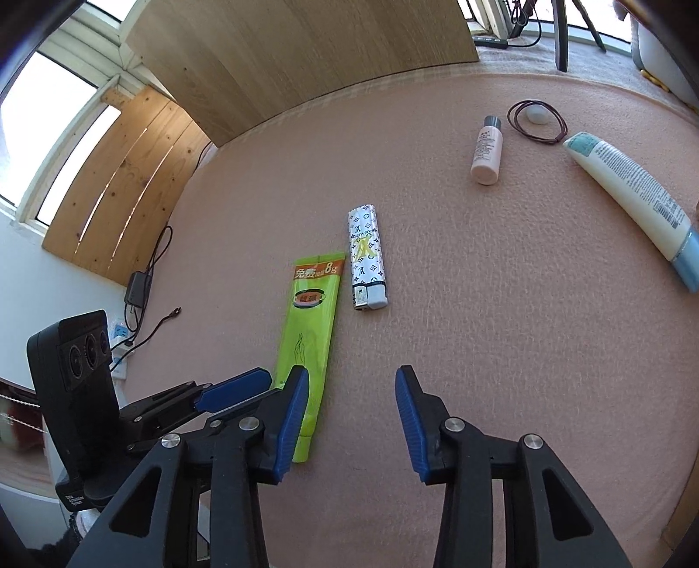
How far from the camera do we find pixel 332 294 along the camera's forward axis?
0.18m

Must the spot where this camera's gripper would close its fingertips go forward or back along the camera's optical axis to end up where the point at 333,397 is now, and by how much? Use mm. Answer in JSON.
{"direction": "forward", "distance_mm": 38}

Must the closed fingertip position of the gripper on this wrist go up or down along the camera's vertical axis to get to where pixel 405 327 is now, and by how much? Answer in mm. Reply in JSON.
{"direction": "up", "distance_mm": 22}

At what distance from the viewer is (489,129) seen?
0.496 ft

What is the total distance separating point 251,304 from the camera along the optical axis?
23.4cm

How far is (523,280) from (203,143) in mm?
698

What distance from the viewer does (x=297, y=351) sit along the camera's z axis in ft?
0.59

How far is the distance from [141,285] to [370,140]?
1.482ft

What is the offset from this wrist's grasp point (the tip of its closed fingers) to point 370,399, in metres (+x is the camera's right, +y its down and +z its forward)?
(0.011, 0.021, 0.027)

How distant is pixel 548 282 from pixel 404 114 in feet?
0.71

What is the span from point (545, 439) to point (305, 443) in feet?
0.47

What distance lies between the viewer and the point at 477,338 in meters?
0.14

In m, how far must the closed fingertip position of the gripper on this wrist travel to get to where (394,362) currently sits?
0.04

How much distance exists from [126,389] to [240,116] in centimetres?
55.5

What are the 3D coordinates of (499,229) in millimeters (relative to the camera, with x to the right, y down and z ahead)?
(95, -47, 148)

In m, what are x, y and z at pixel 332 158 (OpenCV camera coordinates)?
(-0.019, -0.150, 0.249)

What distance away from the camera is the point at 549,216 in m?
0.13

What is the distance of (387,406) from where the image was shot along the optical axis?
0.15m

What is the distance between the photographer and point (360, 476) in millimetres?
140

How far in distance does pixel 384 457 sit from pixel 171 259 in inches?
17.10

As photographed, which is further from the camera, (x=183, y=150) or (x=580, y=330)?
(x=183, y=150)

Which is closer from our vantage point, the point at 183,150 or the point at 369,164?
the point at 369,164

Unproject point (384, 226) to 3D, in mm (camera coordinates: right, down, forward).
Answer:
(25, -57, 191)

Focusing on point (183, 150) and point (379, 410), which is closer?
point (379, 410)

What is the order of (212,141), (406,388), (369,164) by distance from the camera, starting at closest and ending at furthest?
(406,388), (369,164), (212,141)

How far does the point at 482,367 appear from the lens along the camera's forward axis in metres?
0.13

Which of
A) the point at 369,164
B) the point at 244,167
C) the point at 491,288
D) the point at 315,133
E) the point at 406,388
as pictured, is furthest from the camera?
the point at 244,167
